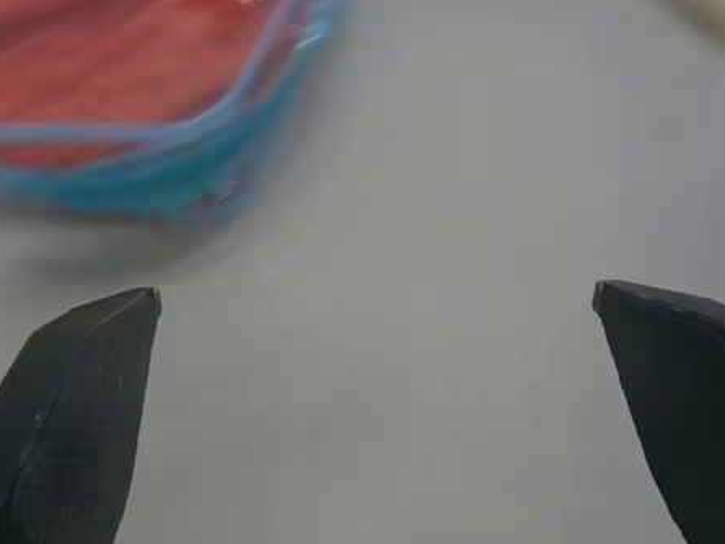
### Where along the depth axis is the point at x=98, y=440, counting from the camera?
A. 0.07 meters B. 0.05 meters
A

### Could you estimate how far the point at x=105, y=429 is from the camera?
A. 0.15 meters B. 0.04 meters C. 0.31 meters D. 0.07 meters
D

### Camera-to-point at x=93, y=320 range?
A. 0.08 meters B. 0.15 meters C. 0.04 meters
A

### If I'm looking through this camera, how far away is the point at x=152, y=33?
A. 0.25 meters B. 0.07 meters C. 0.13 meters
A

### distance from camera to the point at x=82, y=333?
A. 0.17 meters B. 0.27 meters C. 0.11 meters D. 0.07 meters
D

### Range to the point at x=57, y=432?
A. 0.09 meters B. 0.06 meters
B

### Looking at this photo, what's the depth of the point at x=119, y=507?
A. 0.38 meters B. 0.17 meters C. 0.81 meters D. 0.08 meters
D

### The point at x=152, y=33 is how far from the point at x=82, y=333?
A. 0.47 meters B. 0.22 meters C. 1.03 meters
B

